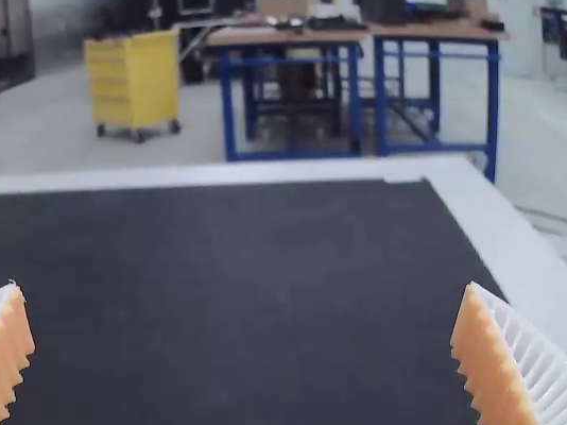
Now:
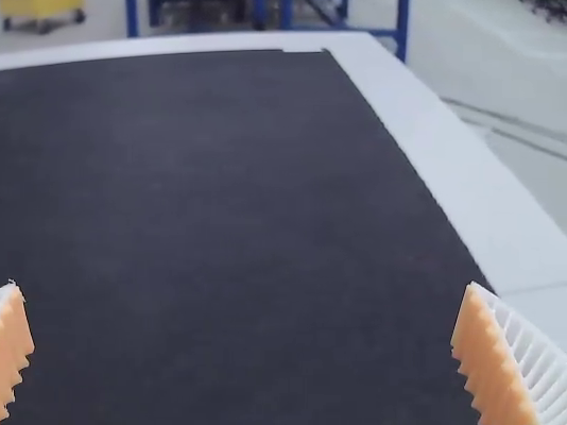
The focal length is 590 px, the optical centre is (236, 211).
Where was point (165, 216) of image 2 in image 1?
[272, 353]
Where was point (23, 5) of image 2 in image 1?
[118, 112]
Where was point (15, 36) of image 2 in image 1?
[110, 143]
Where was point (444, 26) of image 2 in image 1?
[531, 135]
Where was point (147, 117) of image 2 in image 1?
[253, 250]
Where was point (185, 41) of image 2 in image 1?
[287, 169]
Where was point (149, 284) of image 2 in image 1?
[257, 418]
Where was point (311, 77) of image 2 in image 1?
[410, 208]
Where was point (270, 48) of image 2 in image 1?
[370, 178]
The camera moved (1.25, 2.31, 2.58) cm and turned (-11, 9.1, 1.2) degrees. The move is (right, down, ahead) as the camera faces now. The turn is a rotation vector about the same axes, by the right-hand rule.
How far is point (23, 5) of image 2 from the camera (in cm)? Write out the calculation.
Match in image 1: (118, 112)
Lens distortion: too large to triangulate
Depth by eye ≈ 337.3 cm
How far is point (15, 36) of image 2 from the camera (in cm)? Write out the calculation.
Match in image 1: (110, 143)
Lens distortion: too large to triangulate
Depth by eye ≈ 350.5 cm
